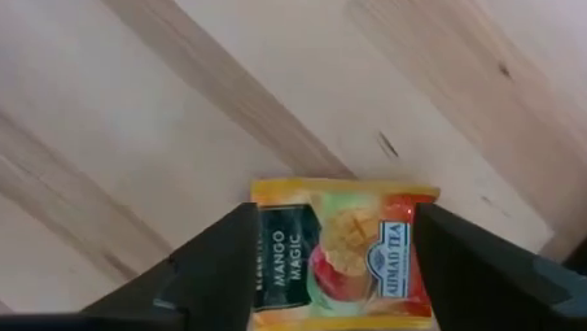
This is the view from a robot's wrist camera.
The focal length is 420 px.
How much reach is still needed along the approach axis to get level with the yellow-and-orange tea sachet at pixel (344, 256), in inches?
1.8
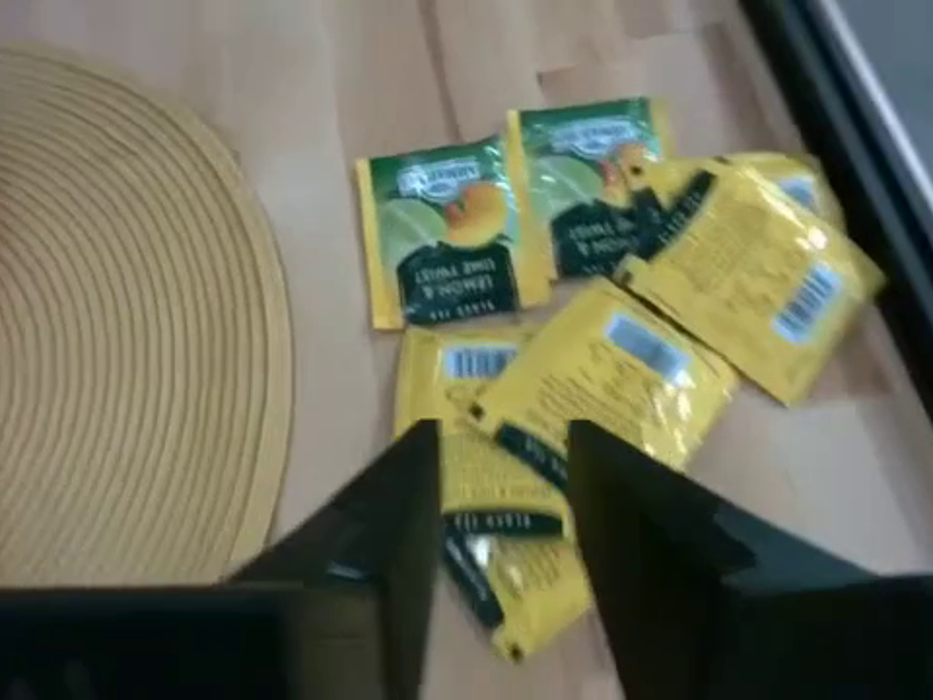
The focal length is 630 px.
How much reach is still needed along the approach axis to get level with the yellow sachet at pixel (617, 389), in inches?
3.8
